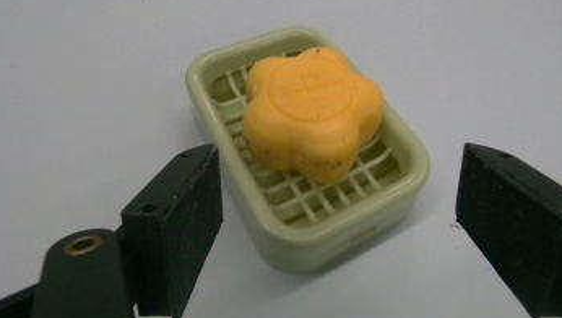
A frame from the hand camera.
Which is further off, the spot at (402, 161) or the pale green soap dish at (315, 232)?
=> The spot at (402, 161).
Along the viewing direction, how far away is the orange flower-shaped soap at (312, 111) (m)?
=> 0.144 m.
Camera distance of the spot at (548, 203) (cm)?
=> 6.5 cm.
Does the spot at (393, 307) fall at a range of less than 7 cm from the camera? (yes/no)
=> No.
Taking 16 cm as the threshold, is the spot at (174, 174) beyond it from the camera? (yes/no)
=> No.
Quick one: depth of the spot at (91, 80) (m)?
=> 0.226 m.
